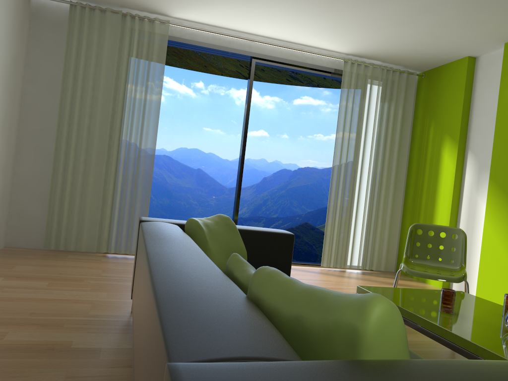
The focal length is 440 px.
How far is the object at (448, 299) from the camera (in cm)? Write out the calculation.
Edge pixels: (449, 288), (446, 313)
Actual size: about 13.3 cm
Size in the image = sqrt((449 - 446)^2 + (313 - 288)^2) = 25 px
Distance = focal length * actual size / size in the image = 440 * 13.3 / 25 = 234.1 cm
